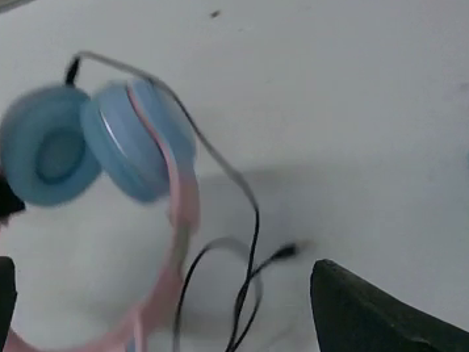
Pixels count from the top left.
Turning the photo 90 degrees so its left edge becomes the bottom, would the blue ear cup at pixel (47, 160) be below or above the gripper?
below
Would the blue ear cup appear on the left or right if this photo were shown unmirrored?
left
